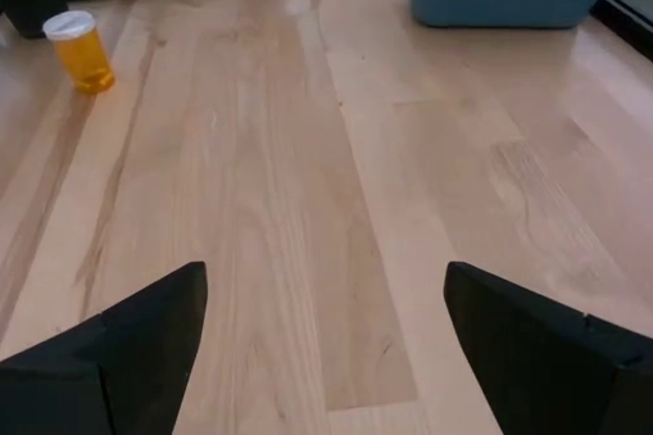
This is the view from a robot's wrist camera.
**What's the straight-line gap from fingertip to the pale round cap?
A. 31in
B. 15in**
B

